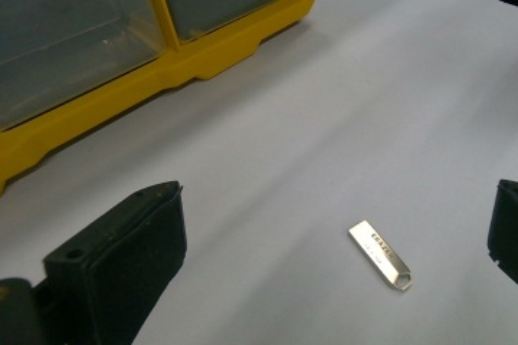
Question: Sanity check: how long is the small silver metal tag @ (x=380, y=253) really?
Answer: I'd guess 3.8 centimeters.

